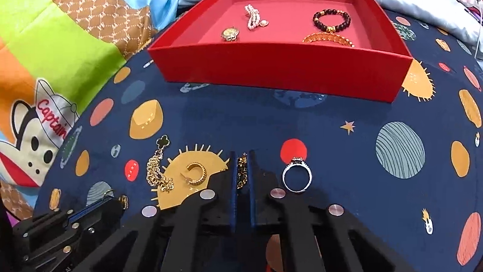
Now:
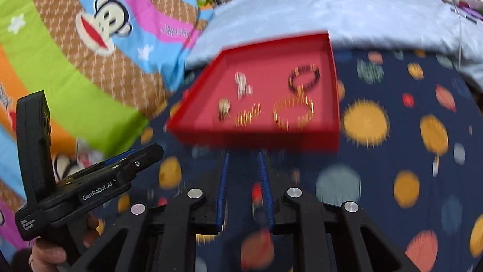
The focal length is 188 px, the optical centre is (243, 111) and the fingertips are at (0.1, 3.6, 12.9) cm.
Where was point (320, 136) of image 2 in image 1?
[379, 63]
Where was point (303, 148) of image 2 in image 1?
[345, 87]
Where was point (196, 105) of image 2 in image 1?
[192, 32]
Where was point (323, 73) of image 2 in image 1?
[354, 19]
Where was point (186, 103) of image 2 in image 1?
[182, 25]
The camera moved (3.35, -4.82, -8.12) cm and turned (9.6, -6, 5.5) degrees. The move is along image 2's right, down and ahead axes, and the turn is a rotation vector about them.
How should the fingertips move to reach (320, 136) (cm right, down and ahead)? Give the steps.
Same point in image 1: (379, 63)
Lens distortion: too large to triangulate
Depth by eye ≈ 17.8 cm
Right of the camera ≈ 7.9 cm
Down from the camera ≈ 2.5 cm
Offset = (right, down, depth) − fingertips = (7.9, 2.5, 17.8) − (0.1, 3.6, 12.9) = (7.8, -1.1, 4.9) cm
Between the fingers? no
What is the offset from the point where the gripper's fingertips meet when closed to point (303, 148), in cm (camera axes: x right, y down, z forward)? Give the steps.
Same point in image 1: (345, 87)
Lens distortion: too large to triangulate
Depth by eye ≈ 20.2 cm
Right of the camera ≈ 6.8 cm
Down from the camera ≈ 4.1 cm
Offset = (right, down, depth) − fingertips = (6.8, 4.1, 20.2) − (0.1, 3.6, 12.9) = (6.7, 0.5, 7.3) cm
Between the fingers? no
